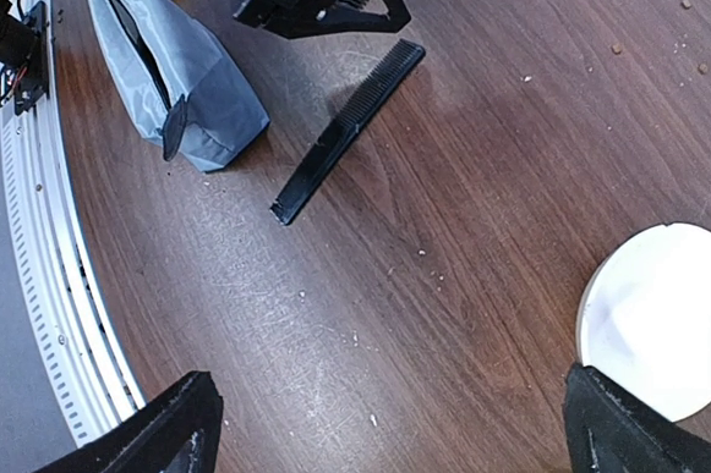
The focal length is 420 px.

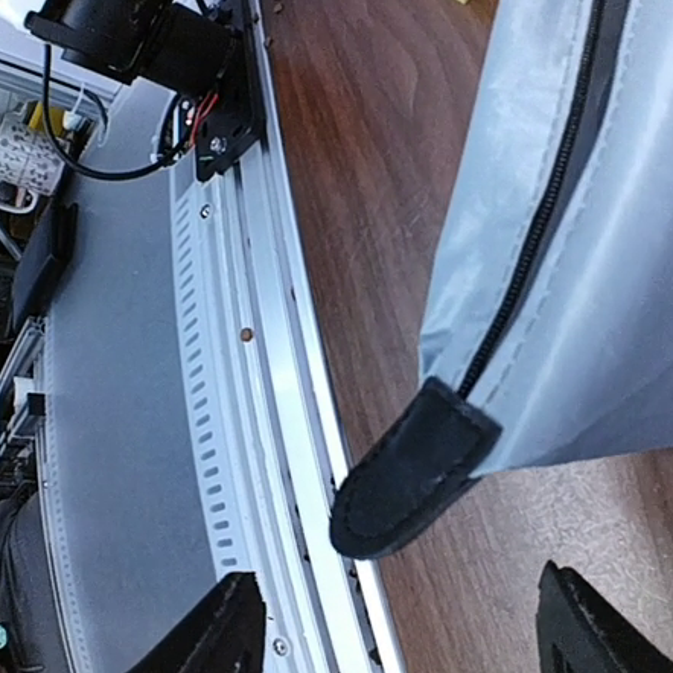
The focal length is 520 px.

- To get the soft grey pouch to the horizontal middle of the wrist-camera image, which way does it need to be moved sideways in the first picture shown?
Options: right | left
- right
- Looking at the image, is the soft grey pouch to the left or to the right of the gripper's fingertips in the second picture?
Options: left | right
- right
